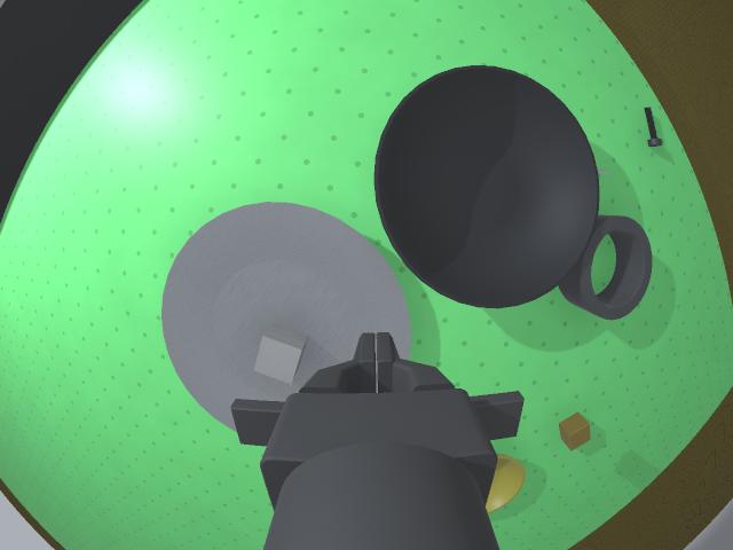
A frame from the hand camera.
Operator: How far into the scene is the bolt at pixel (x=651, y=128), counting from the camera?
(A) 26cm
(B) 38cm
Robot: A
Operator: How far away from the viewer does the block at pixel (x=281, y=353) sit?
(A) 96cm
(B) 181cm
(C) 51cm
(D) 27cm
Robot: D
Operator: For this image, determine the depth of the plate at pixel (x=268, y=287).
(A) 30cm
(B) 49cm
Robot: A
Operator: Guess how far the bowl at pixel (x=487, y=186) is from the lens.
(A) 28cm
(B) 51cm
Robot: A
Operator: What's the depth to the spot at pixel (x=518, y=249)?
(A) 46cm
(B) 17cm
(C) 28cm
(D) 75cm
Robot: C
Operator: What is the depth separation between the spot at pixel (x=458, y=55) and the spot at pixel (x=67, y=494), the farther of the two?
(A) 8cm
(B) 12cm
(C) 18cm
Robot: B
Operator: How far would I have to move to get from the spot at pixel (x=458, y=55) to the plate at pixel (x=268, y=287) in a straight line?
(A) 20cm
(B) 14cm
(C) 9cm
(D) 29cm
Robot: D
